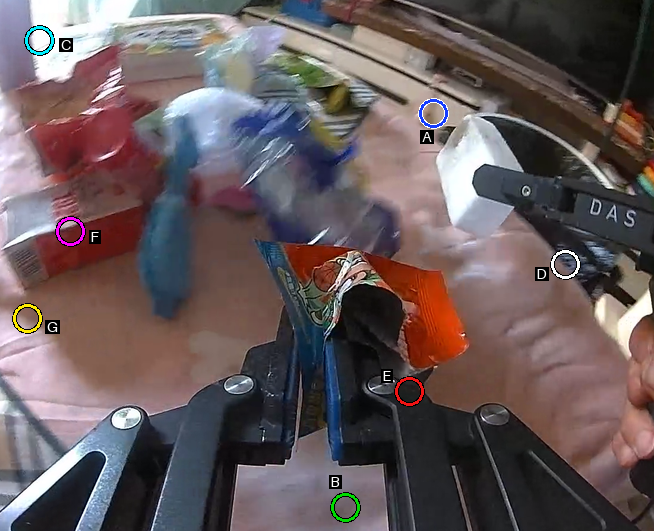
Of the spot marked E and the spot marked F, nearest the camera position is the spot marked E.
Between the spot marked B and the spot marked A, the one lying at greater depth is the spot marked A.
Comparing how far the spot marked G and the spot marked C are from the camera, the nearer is the spot marked G.
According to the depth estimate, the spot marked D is 27.8 cm from the camera.
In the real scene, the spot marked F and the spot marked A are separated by 117.7 cm, point to point.
